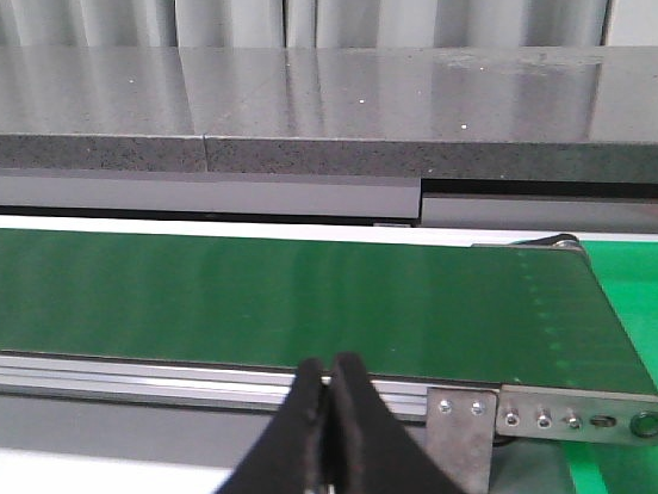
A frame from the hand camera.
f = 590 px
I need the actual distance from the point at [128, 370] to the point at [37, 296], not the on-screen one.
About 10.2 centimeters

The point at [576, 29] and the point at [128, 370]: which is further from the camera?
The point at [576, 29]

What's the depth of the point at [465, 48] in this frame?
About 106.5 centimeters

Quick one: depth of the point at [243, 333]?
About 33.4 centimeters

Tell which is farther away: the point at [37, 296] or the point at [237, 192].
The point at [237, 192]

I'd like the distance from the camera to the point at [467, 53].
About 102.8 centimeters

